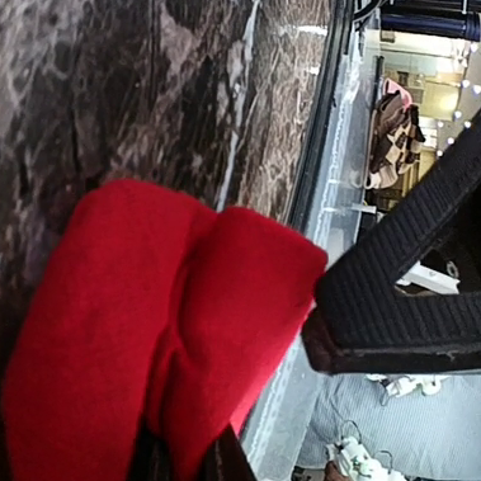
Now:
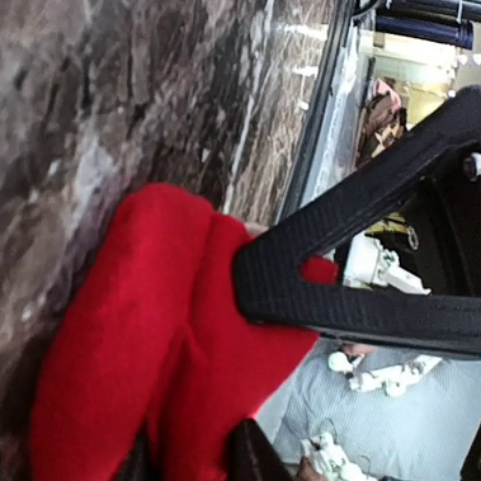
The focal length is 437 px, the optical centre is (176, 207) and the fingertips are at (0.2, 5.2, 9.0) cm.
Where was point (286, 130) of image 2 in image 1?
[281, 154]
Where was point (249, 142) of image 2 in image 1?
[236, 178]
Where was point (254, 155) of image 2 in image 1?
[244, 189]
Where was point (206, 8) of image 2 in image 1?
[166, 55]
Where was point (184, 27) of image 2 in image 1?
[140, 82]
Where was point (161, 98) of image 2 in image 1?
[119, 162]
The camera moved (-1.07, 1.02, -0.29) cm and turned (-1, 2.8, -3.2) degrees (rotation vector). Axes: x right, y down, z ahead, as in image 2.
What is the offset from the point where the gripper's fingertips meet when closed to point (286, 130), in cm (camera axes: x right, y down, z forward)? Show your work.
In image 1: (281, 154)
Lens distortion: small
Without the rotation = (281, 154) rotated by (1, -2.8, 3.2) degrees = (262, 152)
Parallax in x = 262 − 286 = -24 px
Pixels from centre = 262 − 176 = 86 px
Depth = (focal length × move right − pixels from centre × move ahead) / parallax = (437 × (-1.07) − 86 × (-0.29)) / (-24) = (-467.59 − (-24.94)) / (-24) = -442.65 / (-24) = 18.4 cm
Right of the camera ≈ 4.8 cm
Down from the camera ≈ -3.4 cm
From the fingertips = (right, down, depth) − fingertips = (4.8, -3.4, 18.4) − (0.2, 5.2, 9.0) = (4.6, -8.6, 9.4) cm
Would the fingertips close on that exact spot? no
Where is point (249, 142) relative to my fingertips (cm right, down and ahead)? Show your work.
In image 1: (236, 178)
Lens distortion: small
Without the rotation = (236, 178) rotated by (1, -2.8, 3.2) degrees = (216, 173)
Parallax in x = 216 − 249 = -33 px
Pixels from centre = 216 − 176 = 40 px
Depth = (focal length × move right − pixels from centre × move ahead) / parallax = (437 × (-1.07) − 40 × (-0.29)) / (-33) = (-467.59 − (-11.6)) / (-33) = -455.99 / (-33) = 13.8 cm
Right of the camera = (x − centre x) × depth / focal length = (249 − 176) × 13.8 / 437 = 2.3 cm
Down from the camera = (y − centre y) × depth / focal length = (142 − 207) × 13.8 / 437 = -2.1 cm
From the fingertips = (right, down, depth) − fingertips = (2.3, -2.1, 13.8) − (0.2, 5.2, 9.0) = (2.1, -7.3, 4.8) cm
Would the fingertips close on that exact spot? no
